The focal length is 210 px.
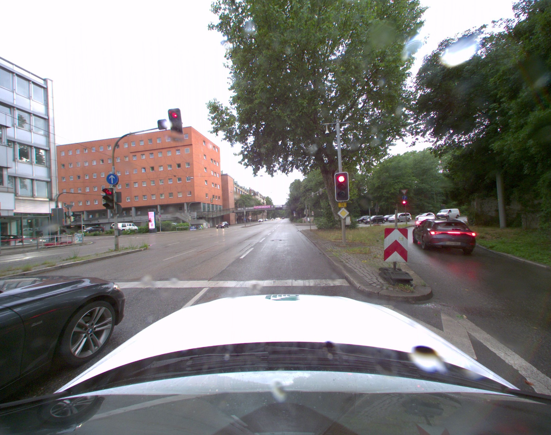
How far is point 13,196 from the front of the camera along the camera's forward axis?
17751 mm

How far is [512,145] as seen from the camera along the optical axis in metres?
6.06

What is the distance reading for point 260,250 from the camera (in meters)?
10.0

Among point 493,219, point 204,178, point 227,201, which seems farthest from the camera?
point 227,201

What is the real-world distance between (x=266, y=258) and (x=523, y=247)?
1097cm

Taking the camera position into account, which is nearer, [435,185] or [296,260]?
[296,260]

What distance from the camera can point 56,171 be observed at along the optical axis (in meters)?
23.8

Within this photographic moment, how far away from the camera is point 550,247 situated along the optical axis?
818 centimetres

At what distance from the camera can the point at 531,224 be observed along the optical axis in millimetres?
13721

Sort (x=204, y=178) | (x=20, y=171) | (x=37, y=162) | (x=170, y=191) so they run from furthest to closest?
(x=204, y=178) > (x=170, y=191) > (x=37, y=162) > (x=20, y=171)

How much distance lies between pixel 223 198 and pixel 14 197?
6103 centimetres

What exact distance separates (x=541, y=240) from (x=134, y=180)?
74.2 metres

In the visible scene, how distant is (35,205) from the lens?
21.7 m

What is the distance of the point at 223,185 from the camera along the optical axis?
258ft

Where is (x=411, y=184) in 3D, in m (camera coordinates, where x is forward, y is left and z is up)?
(52.15, -33.29, 8.03)

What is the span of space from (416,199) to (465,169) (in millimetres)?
49013

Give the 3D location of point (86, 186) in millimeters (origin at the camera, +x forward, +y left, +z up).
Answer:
(62082, 58162, 8910)

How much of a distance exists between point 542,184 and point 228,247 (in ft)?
48.2

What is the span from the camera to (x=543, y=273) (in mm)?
5898

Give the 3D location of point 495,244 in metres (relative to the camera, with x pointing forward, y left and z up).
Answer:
(9.87, -10.35, -1.35)

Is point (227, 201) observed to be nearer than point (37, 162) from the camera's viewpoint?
No

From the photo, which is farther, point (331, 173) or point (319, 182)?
point (319, 182)

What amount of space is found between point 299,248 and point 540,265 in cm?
820
